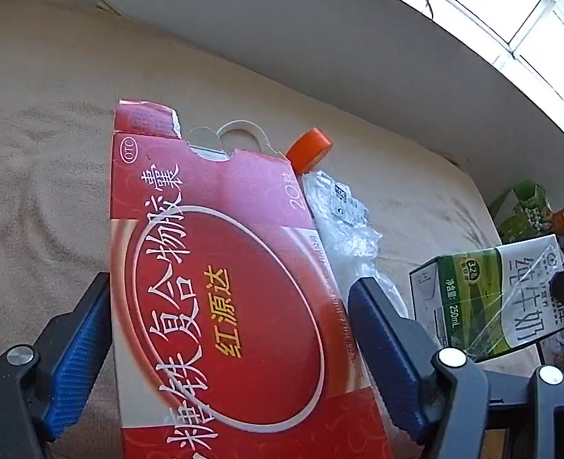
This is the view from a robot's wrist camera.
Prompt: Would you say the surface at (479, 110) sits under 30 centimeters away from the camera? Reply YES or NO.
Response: NO

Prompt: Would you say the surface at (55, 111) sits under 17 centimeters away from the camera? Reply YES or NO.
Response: NO

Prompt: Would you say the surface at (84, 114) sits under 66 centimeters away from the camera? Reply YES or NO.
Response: YES

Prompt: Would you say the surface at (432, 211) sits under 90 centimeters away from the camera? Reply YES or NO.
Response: YES

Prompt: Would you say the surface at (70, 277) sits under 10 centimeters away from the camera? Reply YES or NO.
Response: NO

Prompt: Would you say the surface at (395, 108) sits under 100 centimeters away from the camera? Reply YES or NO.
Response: YES

